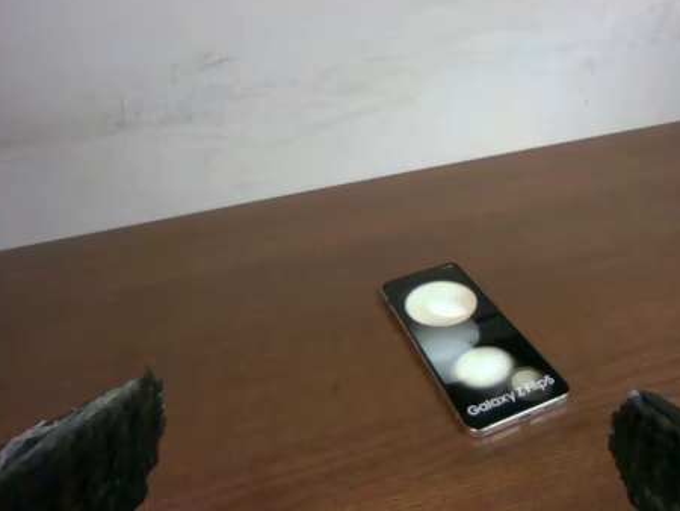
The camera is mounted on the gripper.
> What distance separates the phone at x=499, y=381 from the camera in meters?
0.312
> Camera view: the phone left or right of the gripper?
right
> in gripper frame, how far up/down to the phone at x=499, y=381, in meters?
0.146 down
